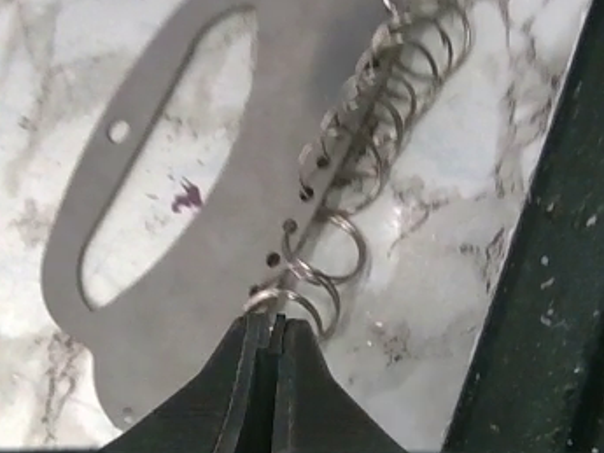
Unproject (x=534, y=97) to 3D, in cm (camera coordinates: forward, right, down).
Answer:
(18.8, 6.3, -3.5)

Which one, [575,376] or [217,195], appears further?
[217,195]

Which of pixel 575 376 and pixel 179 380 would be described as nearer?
pixel 575 376

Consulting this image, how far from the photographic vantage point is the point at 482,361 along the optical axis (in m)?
0.17

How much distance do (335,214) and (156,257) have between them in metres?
0.06

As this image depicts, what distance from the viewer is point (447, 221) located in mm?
185

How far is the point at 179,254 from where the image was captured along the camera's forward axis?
20.2cm

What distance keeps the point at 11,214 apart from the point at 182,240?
63mm

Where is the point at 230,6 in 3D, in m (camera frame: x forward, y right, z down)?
(0.221, -0.023, -0.070)

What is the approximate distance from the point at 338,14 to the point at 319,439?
15.7 centimetres

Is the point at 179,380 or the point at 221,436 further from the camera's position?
the point at 179,380

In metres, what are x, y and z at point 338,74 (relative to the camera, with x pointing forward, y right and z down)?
(0.204, 0.011, -0.045)

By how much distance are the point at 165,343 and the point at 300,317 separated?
4.0 cm

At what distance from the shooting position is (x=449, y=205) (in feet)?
0.61

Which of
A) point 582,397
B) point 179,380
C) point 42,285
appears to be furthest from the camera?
point 42,285

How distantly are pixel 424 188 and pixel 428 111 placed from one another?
2.3 centimetres

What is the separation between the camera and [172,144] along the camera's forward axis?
21.3 cm

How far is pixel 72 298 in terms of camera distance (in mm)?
208

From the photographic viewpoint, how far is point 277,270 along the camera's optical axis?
193mm

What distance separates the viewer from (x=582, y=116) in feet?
0.61

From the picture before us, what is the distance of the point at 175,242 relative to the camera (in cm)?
20.4

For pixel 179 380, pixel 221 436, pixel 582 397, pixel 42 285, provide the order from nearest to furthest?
pixel 221 436
pixel 582 397
pixel 179 380
pixel 42 285

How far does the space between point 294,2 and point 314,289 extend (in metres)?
0.09
